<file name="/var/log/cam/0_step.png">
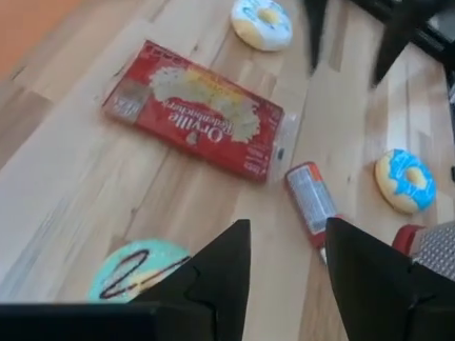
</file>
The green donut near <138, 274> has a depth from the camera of 23.6 cm.
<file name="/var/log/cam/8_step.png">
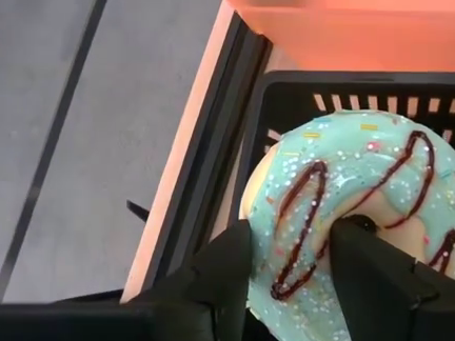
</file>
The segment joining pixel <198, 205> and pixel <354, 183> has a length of 9.7 cm.
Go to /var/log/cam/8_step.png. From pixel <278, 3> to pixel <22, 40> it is 213.3 cm.
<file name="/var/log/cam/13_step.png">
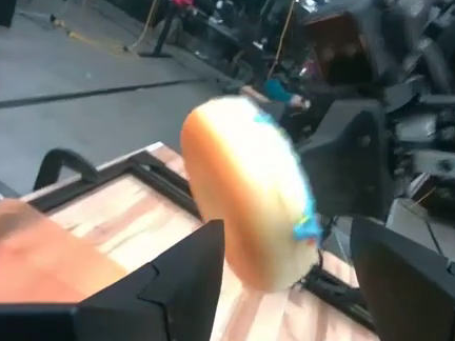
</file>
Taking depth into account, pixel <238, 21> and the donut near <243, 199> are 459.9 cm apart.
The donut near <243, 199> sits 13.1 cm from the camera.
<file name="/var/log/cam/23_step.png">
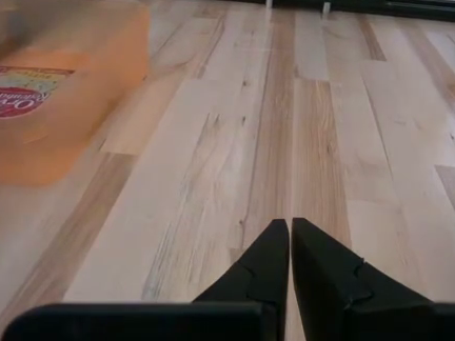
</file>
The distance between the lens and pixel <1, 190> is 27.5 cm.
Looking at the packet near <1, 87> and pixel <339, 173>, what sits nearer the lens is pixel <339, 173>.
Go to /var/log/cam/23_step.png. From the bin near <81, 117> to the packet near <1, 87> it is 12.8 cm.
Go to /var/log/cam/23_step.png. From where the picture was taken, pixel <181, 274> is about 22.0 cm away.
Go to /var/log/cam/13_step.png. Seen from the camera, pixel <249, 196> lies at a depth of 12.9 cm.
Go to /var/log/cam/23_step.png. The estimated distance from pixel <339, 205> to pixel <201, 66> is 27.0 cm.
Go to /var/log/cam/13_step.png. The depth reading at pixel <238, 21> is 431.9 cm.
